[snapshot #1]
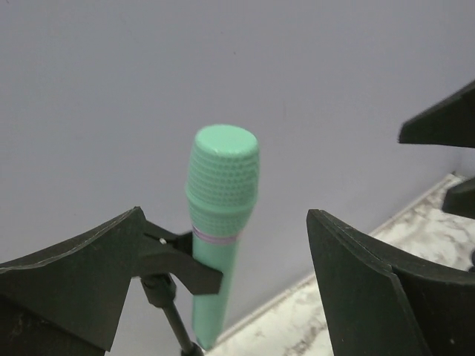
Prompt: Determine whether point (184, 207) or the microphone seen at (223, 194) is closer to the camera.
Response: The microphone seen at (223, 194)

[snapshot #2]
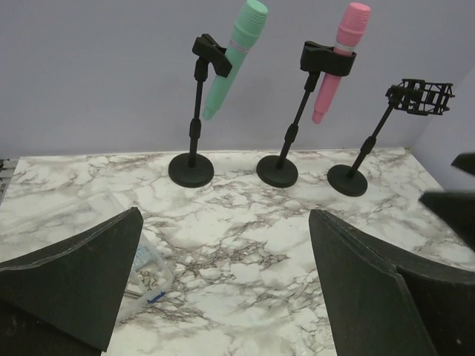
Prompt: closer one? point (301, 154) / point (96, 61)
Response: Point (96, 61)

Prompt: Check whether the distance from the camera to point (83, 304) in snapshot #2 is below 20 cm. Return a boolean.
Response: True

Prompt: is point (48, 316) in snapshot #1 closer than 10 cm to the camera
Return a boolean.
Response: True

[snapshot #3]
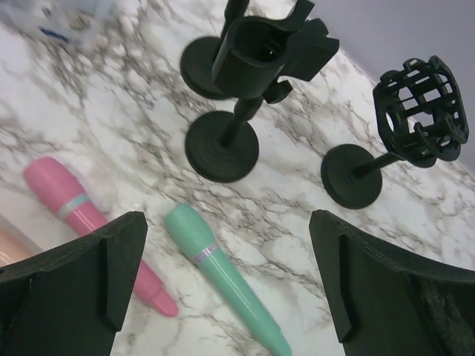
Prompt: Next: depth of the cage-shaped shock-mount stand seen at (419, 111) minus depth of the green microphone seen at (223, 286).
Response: Around -5.3 cm

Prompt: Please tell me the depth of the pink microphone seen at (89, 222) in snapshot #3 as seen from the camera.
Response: Around 32.2 cm

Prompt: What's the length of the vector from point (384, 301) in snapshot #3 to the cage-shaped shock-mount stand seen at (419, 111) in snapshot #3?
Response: Around 28.6 cm

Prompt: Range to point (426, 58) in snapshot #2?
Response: Around 73.7 cm

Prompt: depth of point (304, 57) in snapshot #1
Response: Around 33.8 cm

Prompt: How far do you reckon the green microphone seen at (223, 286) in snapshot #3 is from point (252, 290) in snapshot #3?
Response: Around 5.7 cm

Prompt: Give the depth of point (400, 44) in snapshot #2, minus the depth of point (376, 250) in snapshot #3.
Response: 60.3 cm

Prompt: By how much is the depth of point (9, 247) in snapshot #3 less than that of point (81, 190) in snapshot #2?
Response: 31.9 cm

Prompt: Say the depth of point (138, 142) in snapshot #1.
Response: Around 27.5 cm

